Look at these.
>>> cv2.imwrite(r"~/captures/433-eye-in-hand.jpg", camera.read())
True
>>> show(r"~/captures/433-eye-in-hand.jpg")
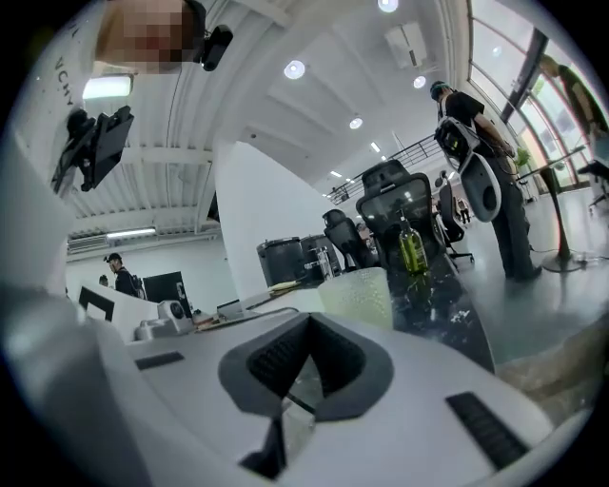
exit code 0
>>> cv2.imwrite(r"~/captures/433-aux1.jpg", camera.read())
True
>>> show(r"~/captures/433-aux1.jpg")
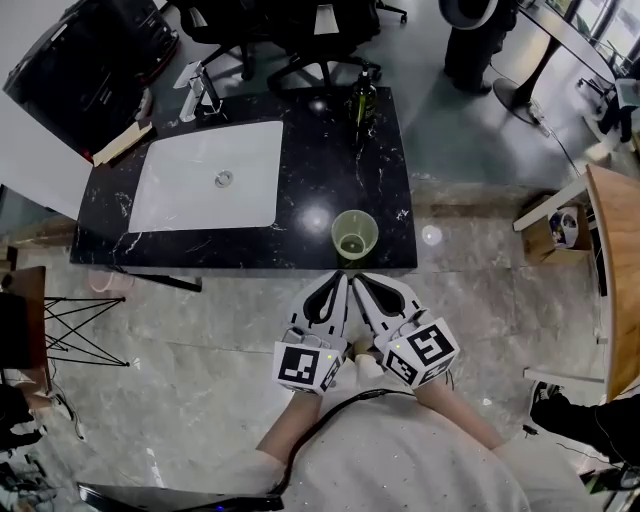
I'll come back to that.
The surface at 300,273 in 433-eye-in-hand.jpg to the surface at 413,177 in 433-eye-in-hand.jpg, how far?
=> I'd say 148.8 centimetres.
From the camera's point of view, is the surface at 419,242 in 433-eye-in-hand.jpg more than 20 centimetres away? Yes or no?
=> yes
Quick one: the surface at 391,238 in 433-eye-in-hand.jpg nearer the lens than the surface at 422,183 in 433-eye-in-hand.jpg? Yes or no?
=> no
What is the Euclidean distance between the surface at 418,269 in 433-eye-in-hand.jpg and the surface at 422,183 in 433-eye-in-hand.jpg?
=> Just about 70.5 centimetres.
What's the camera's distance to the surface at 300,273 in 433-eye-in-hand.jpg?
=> Roughly 174.7 centimetres.
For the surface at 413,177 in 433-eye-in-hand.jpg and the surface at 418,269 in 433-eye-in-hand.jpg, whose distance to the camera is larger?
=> The surface at 413,177 in 433-eye-in-hand.jpg is farther.
